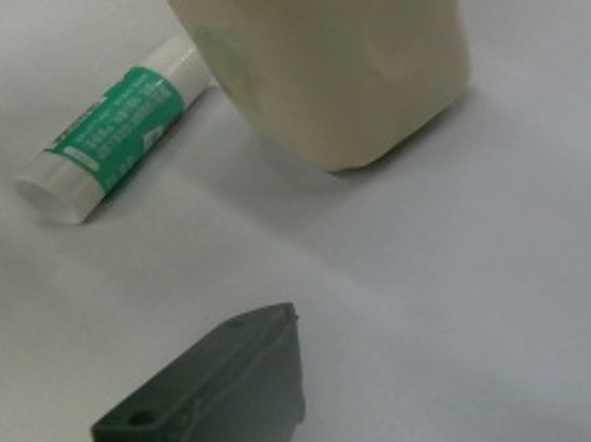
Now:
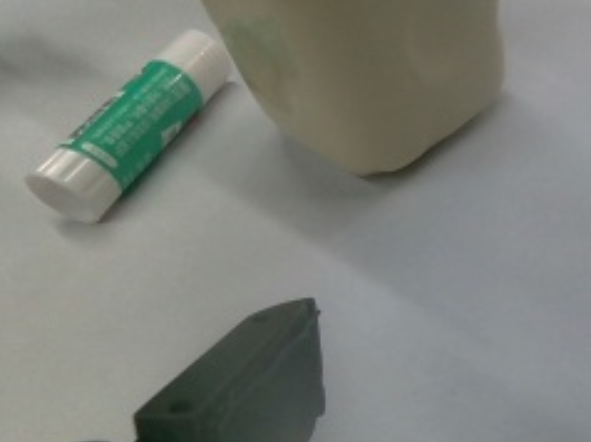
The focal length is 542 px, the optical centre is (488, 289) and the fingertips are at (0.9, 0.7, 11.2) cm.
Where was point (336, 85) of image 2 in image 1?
[298, 85]
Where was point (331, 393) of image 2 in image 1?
[311, 400]
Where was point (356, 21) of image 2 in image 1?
[313, 23]
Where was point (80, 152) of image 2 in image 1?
[63, 156]
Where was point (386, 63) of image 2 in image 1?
[345, 62]
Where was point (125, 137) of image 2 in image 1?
[107, 141]
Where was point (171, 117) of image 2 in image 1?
[153, 121]
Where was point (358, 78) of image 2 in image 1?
[319, 77]
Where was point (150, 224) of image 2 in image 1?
[130, 225]
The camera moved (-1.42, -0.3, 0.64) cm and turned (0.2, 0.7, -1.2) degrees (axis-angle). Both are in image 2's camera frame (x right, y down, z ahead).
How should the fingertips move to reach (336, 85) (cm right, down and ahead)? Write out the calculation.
In image 1: (298, 85)
Lens distortion: small
Corrected for the turn = (298, 85) rotated by (-0.2, -0.7, 1.2) degrees = (295, 82)
Parallax in x = 295 − 336 = -41 px
Pixels from centre = 295 − 488 = -193 px
Depth = (focal length × move right − pixels from centre × move ahead) / parallax = (542 × (-1.42) − (-193) × 0.64) / (-41) = (-769.64 − (-123.52)) / (-41) = -646.12 / (-41) = 15.8 cm
Right of the camera = (x − centre x) × depth / focal length = (336 − 488) × 15.8 / 542 = -4.4 cm
Down from the camera = (y − centre y) × depth / focal length = (85 − 289) × 15.8 / 542 = -5.9 cm
Offset = (right, down, depth) − fingertips = (-4.4, -5.9, 15.8) − (0.9, 0.7, 11.2) = (-5.3, -6.6, 4.6) cm
Would the fingertips close on that exact spot? no
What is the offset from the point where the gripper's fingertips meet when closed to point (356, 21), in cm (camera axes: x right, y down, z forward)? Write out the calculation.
In image 1: (313, 23)
Lens distortion: small
Corrected for the turn = (313, 23) rotated by (-0.2, -0.7, 1.2) degrees = (312, 21)
Parallax in x = 312 − 356 = -44 px
Pixels from centre = 312 − 488 = -176 px
Depth = (focal length × move right − pixels from centre × move ahead) / parallax = (542 × (-1.42) − (-176) × 0.64) / (-44) = (-769.64 − (-112.64)) / (-44) = -657 / (-44) = 14.9 cm
Right of the camera ≈ -3.7 cm
Down from the camera ≈ -7.5 cm
Offset = (right, down, depth) − fingertips = (-3.7, -7.5, 14.9) − (0.9, 0.7, 11.2) = (-4.6, -8.2, 3.7) cm
Would the fingertips close on that exact spot? no
